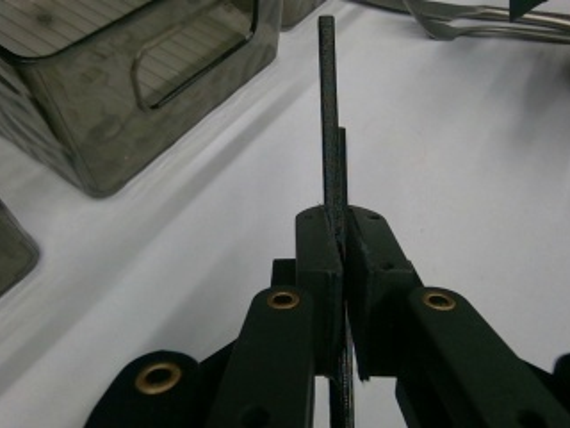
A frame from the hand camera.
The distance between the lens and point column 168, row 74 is 18.1 centimeters.
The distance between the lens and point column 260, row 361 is 5.7 centimeters.
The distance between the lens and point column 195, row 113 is 21.0 centimeters.
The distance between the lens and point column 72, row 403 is 14.3 centimeters.
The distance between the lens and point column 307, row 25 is 28.2 centimeters.
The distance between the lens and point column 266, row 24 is 22.2 centimeters.
